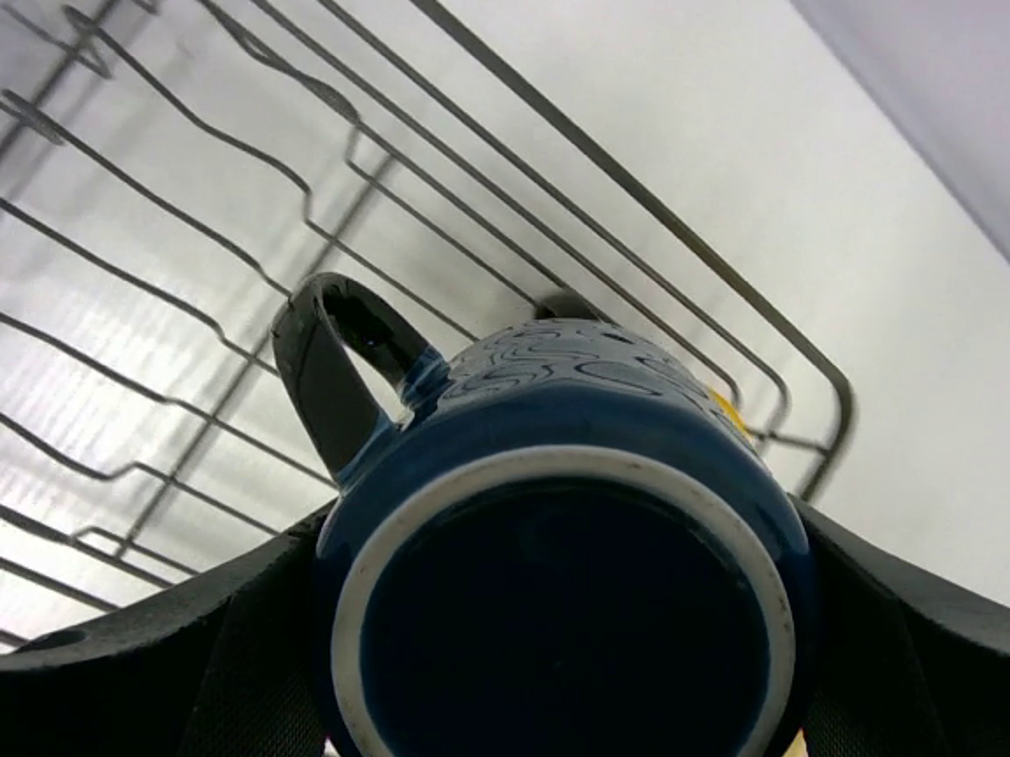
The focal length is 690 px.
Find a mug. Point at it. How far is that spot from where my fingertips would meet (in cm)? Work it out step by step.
Where the fingertips would meet: pixel (564, 510), depth ≈ 14.9 cm
Mug: pixel (564, 589), depth ≈ 9.5 cm
Ahead = object depth − fingertip depth = 9.5 − 14.9 = -5.4 cm
Right of the fingertips ≈ 0.1 cm
Down from the fingertips ≈ 0.4 cm
Distance = √(ahead² + right² + down²) = √((-5.4)² + 0.1² + 0.4²) = 5.4 cm
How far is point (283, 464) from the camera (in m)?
0.315
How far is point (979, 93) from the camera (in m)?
0.383
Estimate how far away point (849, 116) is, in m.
0.404
